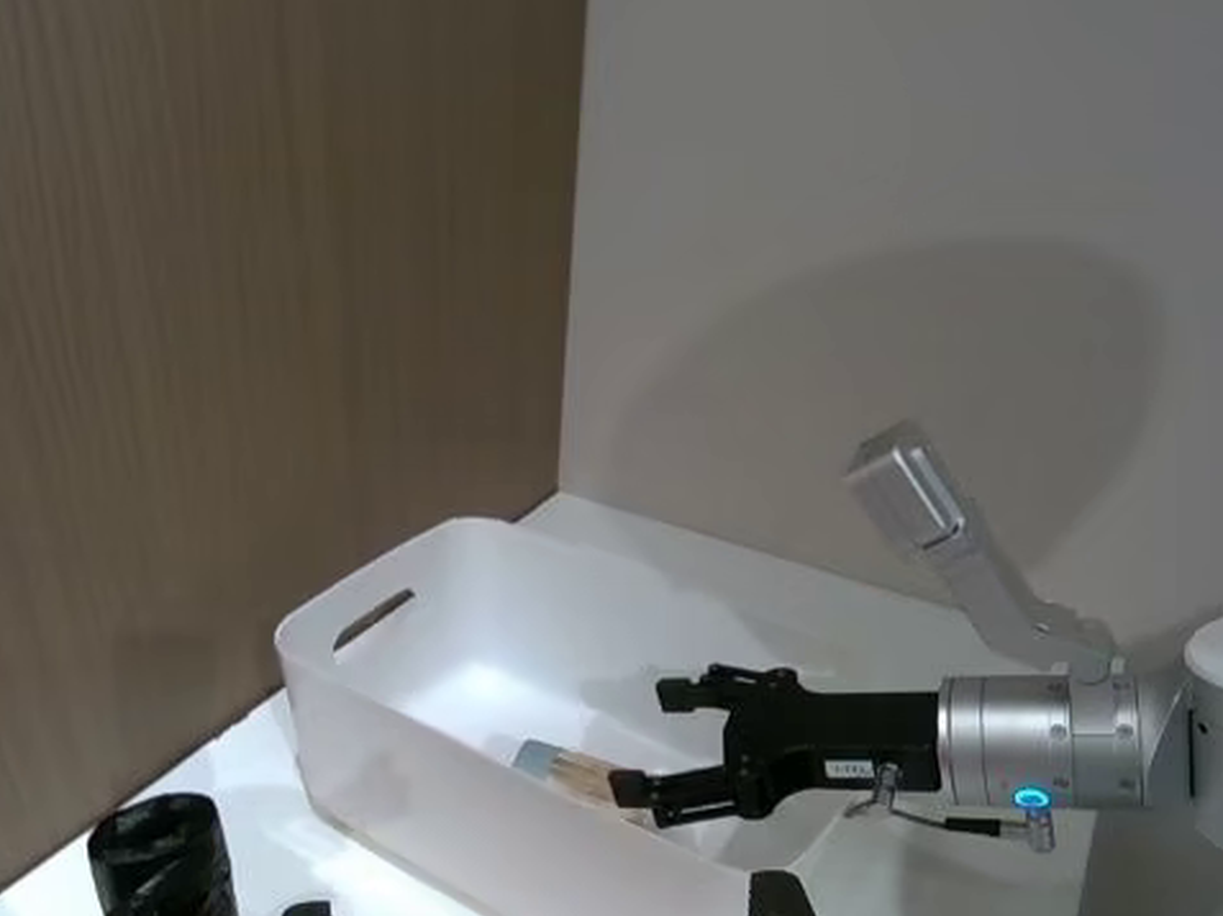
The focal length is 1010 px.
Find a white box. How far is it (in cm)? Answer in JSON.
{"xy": [529, 635], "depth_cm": 68.7}
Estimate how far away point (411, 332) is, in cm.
70.0
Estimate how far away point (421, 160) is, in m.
0.655
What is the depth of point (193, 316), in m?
0.540
